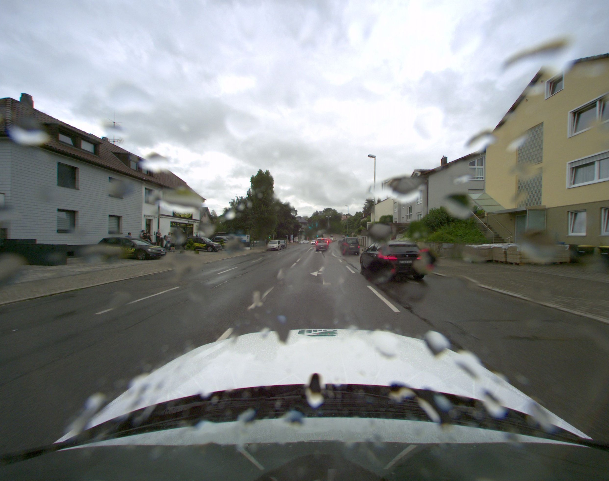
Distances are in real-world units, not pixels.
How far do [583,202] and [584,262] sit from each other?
130 inches

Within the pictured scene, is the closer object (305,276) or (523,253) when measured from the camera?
(305,276)

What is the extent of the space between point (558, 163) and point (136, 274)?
23210 mm

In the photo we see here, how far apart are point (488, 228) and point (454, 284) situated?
12446 millimetres

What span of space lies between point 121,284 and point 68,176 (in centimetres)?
1232

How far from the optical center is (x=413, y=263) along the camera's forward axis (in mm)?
8105

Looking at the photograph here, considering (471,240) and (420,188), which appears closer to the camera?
(471,240)

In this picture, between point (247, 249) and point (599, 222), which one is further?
point (247, 249)

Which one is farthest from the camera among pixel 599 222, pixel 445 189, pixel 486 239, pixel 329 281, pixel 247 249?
pixel 247 249

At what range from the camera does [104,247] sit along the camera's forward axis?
1633 cm

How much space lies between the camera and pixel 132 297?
6861mm

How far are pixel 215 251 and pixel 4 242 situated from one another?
15124 mm

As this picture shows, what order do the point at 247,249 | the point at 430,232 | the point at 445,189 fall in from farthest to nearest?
1. the point at 247,249
2. the point at 445,189
3. the point at 430,232

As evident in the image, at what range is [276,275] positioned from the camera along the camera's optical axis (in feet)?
34.2

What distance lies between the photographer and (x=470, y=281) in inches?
315

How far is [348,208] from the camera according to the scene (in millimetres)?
61289

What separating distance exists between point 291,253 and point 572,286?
22.9 meters

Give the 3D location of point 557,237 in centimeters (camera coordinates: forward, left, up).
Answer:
(1322, -1466, 18)

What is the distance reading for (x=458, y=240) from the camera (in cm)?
1740

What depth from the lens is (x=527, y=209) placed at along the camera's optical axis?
13.8m

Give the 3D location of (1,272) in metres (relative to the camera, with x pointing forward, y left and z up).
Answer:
(10.49, 12.60, -1.30)

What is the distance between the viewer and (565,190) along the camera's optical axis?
12752 mm

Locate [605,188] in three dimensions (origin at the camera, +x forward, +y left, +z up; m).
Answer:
(10.87, -14.55, 2.49)
